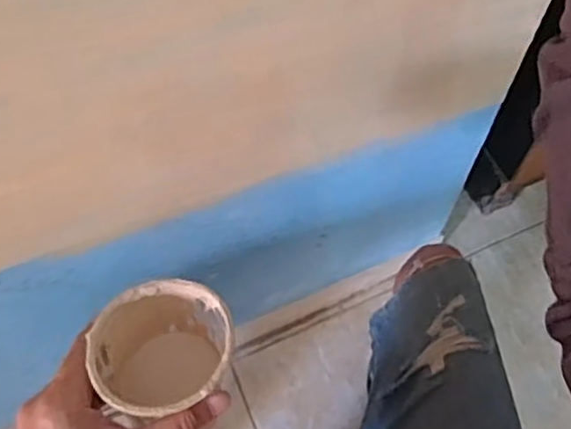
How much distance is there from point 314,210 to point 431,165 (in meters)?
0.18

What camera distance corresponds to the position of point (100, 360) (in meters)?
0.46

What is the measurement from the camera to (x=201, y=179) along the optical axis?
73.5 cm

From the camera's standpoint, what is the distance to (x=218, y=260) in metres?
0.89

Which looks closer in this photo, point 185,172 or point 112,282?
point 185,172

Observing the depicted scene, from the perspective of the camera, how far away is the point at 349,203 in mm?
930

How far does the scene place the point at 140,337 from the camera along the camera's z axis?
0.48 metres

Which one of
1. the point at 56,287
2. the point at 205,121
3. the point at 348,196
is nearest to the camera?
the point at 205,121

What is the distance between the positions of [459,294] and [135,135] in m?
0.37

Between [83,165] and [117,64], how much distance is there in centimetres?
14.7

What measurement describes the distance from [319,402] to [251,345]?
0.542 feet

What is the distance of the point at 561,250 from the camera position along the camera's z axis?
381 mm

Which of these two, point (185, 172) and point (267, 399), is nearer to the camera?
point (185, 172)

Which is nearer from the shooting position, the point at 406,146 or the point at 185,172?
the point at 185,172

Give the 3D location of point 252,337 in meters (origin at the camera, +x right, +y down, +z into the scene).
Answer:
(-0.057, 0.220, 1.258)

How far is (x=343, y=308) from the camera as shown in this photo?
4.134 ft

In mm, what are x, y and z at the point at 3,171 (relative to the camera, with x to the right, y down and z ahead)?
(-239, -38, 591)

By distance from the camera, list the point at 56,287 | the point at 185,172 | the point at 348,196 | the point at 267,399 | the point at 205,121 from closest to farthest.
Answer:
the point at 205,121 → the point at 185,172 → the point at 56,287 → the point at 348,196 → the point at 267,399

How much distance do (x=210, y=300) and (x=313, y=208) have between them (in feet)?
1.47

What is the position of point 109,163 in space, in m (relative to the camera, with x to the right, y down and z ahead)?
(-0.166, -0.050, 0.647)

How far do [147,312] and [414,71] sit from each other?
39.9 cm

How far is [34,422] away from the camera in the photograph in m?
0.42

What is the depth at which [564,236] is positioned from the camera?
37.3 centimetres
